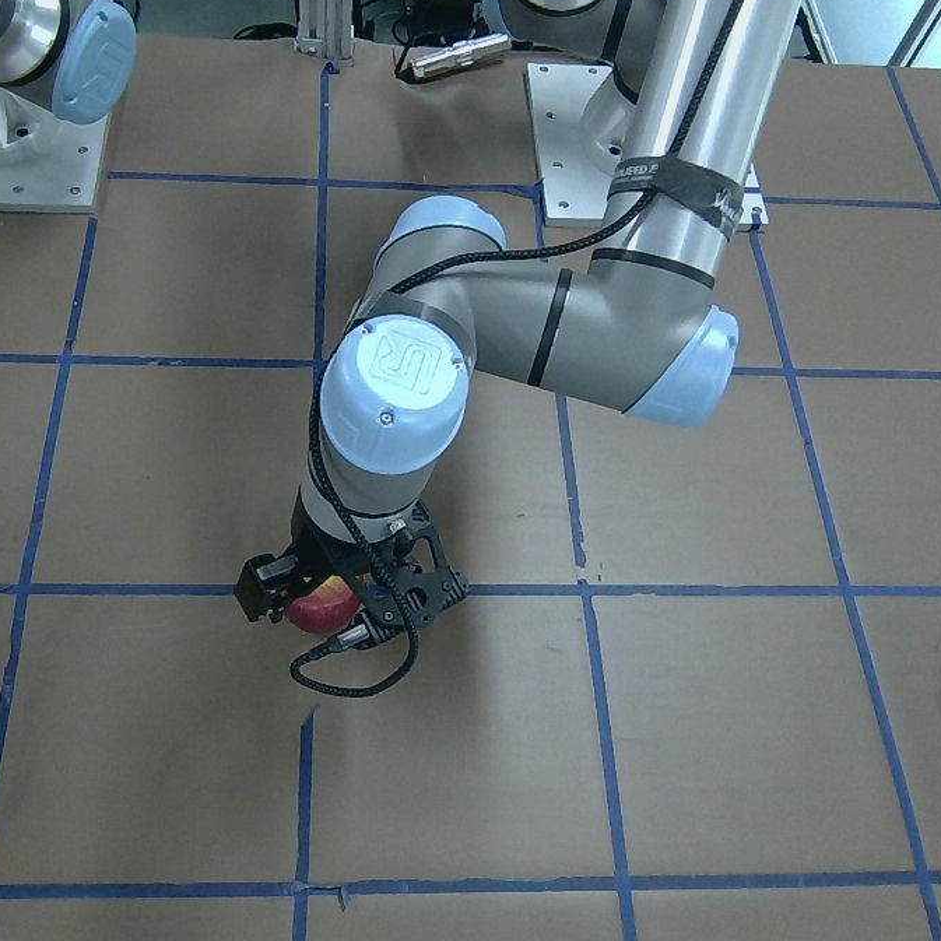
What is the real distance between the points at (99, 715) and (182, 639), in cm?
8.8
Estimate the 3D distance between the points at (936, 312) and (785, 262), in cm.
16.4
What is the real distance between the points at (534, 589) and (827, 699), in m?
0.26
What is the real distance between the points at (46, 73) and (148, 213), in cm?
21.3
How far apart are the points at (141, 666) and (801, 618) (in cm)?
57.3
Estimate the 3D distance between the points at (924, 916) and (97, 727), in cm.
66.2
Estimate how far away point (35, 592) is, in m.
0.84
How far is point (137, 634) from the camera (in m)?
0.83
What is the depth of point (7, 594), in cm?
83.6
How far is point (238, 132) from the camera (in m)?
1.13
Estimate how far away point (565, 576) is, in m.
0.87
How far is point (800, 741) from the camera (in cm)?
80.6
